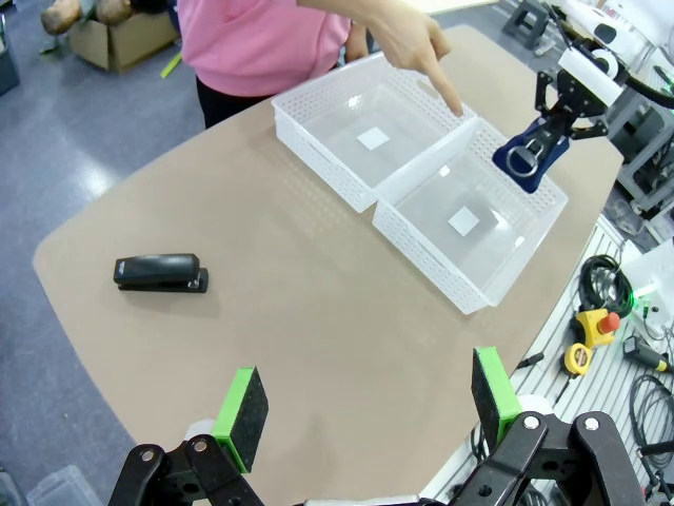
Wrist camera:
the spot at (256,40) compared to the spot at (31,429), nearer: the spot at (256,40)
